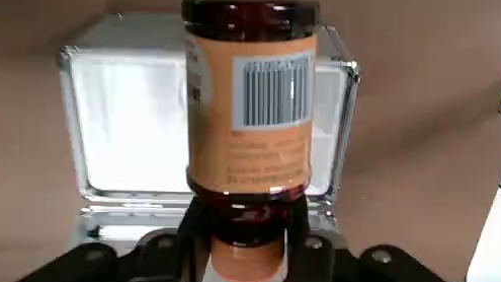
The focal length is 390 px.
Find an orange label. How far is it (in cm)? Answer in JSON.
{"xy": [248, 88], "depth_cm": 11.0}
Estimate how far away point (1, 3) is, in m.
0.404
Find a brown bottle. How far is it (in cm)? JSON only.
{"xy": [251, 48], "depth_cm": 10.7}
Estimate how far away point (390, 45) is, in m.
0.450
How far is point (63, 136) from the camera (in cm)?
47.8
